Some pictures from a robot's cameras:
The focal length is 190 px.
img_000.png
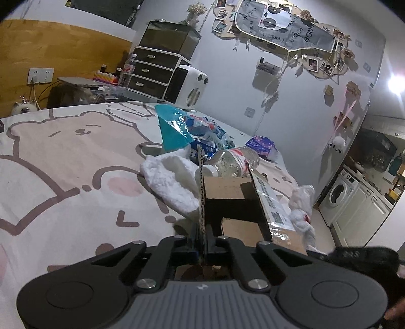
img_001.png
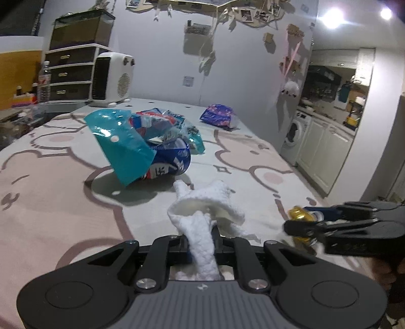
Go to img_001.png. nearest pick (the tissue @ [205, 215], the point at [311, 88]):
The tissue @ [205, 215]
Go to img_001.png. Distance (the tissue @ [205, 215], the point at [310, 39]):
1284 millimeters
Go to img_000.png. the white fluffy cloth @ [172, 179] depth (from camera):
270 millimeters
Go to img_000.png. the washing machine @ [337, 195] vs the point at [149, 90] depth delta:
1436 millimeters
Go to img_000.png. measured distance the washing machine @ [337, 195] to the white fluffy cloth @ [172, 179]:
3025 millimeters
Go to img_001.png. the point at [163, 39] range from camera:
773 millimeters
